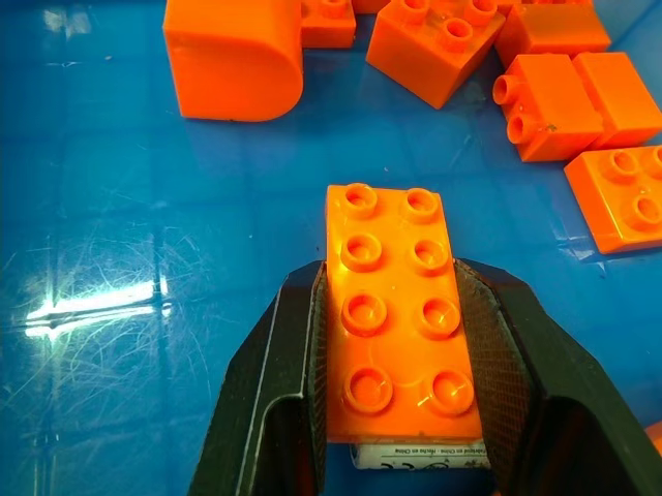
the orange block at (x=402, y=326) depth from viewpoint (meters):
0.091
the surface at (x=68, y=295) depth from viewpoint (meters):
0.102
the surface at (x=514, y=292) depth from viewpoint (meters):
0.078
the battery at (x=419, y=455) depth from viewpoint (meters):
0.087
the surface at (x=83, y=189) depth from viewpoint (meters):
0.113
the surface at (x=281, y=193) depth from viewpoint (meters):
0.119
